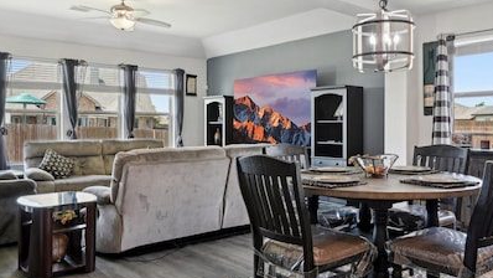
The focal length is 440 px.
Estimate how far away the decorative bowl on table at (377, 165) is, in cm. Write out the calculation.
Endpoints: (350, 159), (398, 157)
Real size ≈ 30.4 cm
Size in pixels = √((398 - 350)² + (159 - 157)²) = 48 px
Distance = focal length × real size / size in pixels = 440 × 30.4 / 48 = 278.7 cm
